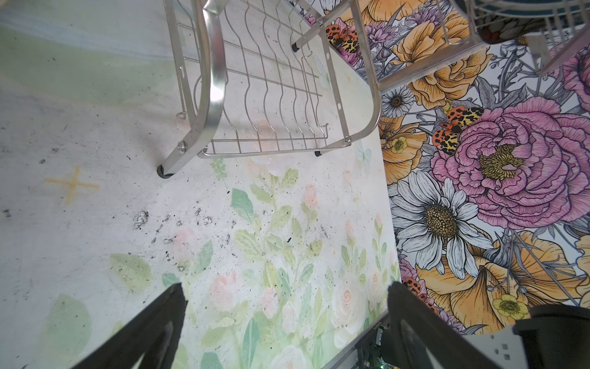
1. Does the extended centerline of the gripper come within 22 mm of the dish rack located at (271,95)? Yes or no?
no
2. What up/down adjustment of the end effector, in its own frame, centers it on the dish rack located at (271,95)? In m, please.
0.042 m up
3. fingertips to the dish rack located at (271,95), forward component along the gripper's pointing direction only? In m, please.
0.347 m
